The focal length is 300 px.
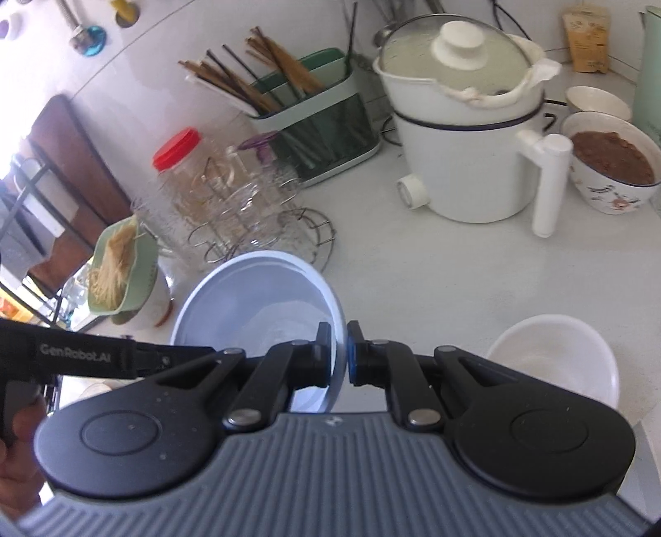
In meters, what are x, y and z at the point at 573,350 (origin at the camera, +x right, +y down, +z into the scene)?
(0.191, 0.080, 0.178)

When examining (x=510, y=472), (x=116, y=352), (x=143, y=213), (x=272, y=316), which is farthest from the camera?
(x=143, y=213)

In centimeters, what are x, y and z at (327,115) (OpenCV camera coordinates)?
(-1.1, -19.3, 40.2)

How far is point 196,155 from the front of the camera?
406mm

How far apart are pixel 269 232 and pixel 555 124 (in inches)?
18.15

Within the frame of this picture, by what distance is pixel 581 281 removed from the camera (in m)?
0.230

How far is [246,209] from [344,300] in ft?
0.457

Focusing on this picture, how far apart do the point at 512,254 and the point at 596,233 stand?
11.5cm

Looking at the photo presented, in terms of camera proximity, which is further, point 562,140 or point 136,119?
point 136,119

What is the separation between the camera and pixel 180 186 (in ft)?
1.302

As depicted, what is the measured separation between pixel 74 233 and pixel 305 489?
509 mm

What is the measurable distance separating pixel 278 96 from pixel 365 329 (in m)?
0.320

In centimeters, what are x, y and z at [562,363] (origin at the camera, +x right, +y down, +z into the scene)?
(18.8, 9.3, 18.8)

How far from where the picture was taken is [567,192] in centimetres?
29.4

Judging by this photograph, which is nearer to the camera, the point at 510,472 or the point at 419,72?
the point at 510,472

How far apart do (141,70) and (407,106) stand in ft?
1.401

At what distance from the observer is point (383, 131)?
0.498m

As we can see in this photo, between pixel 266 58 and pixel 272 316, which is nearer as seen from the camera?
pixel 272 316

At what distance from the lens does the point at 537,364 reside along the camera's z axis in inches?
7.96

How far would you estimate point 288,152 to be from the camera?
42.7 cm

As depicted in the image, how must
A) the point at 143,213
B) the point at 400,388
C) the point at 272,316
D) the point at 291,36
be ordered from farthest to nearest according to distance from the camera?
1. the point at 291,36
2. the point at 143,213
3. the point at 272,316
4. the point at 400,388

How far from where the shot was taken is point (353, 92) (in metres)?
0.382

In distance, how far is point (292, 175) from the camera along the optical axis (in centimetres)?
38.0
